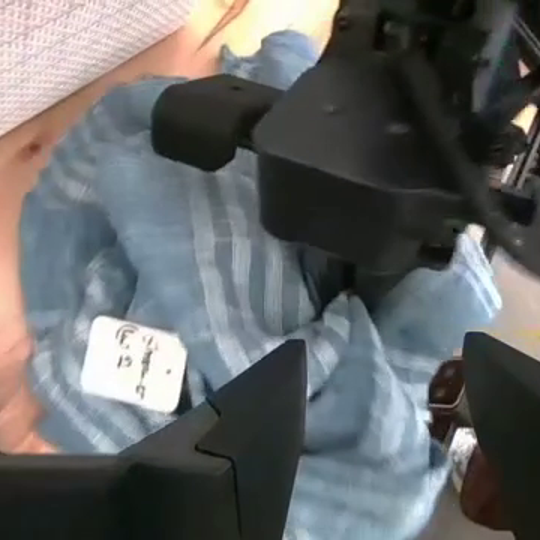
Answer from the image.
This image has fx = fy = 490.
Prompt: Is the white label at (x=137, y=365) on the left or right of the gripper as seen in the photo? Use a full sentence.
Response: In the photo, the white label at (x=137, y=365) is found to the left of the gripper.

Prompt: Is the striped shirt at (x=153, y=270) on the left or right of the gripper as seen in the photo? Use a full sentence.
Response: In the photo, the striped shirt at (x=153, y=270) is found to the left of the gripper.

Prompt: How far ahead of the fingertips, in the direction they point, is the white label at (x=137, y=365)? Report lengths in inches. Use a full sentence.
Response: Only counting the approach direction, the white label at (x=137, y=365) is forward of the fingertip plane by 3.9 inches.

Prompt: Please estimate how far the striped shirt at (x=153, y=270) lies ahead of the gripper tips along its pointing axis. Report lengths in inches. Use a full sentence.
Response: In the gripper's forward direction, the gap from the tips to the striped shirt at (x=153, y=270) measures 4.2 inches.

